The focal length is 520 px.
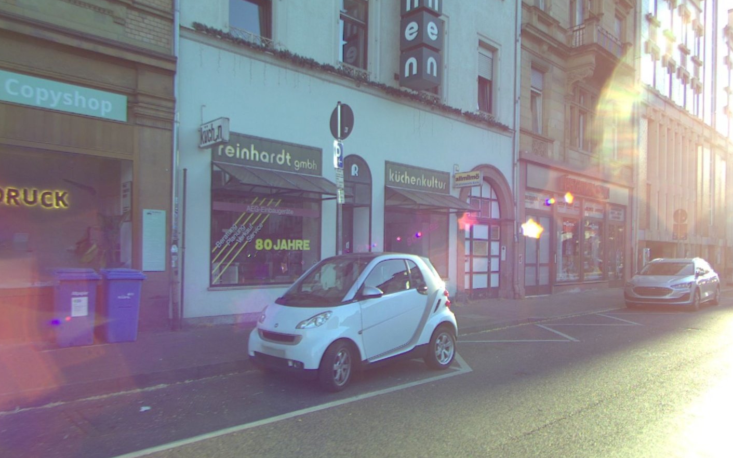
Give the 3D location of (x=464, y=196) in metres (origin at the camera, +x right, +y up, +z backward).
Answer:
(2.73, 0.89, -15.01)

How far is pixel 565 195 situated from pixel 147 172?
16075mm

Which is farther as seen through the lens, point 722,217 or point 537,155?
point 722,217

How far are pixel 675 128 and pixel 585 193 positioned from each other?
1206cm

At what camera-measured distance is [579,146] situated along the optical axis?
20.6 metres

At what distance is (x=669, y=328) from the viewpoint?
11044 mm

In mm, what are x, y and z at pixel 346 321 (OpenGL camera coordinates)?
(-240, -1021, -5891)

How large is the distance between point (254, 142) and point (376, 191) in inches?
139

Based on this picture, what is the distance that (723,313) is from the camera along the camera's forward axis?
45.8 ft

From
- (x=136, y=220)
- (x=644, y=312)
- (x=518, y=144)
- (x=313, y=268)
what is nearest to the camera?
(x=313, y=268)

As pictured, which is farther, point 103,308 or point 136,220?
point 136,220

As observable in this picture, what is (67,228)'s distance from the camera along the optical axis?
1043cm

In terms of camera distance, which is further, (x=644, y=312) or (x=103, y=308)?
(x=644, y=312)

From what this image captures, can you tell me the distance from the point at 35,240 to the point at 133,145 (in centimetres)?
380

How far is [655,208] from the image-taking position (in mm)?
27216

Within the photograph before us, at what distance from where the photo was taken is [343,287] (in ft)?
20.2

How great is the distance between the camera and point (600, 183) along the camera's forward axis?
2184cm

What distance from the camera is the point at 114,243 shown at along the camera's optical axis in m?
9.08

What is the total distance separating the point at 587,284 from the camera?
822 inches

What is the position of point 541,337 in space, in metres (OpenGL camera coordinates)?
(3.18, -1.93, -9.69)

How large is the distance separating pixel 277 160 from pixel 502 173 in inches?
336

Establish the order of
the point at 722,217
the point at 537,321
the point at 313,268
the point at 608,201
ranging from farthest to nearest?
the point at 722,217 > the point at 608,201 > the point at 537,321 > the point at 313,268

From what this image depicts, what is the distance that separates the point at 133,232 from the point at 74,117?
1.92m
